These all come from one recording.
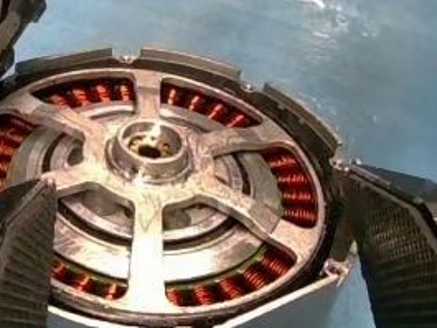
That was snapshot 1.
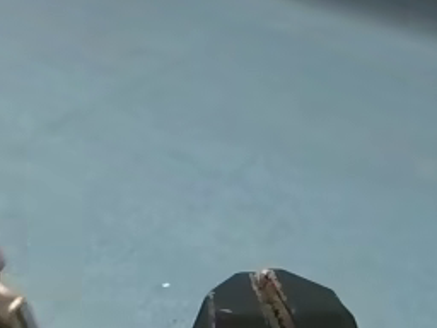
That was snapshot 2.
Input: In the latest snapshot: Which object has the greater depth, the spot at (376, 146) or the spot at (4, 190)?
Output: spot at (376, 146)
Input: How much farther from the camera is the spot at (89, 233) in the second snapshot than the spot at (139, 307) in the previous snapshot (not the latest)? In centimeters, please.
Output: 14.5
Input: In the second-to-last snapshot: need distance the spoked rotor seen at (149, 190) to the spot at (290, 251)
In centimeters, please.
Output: 2.9
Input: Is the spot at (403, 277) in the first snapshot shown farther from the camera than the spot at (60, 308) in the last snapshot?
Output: No
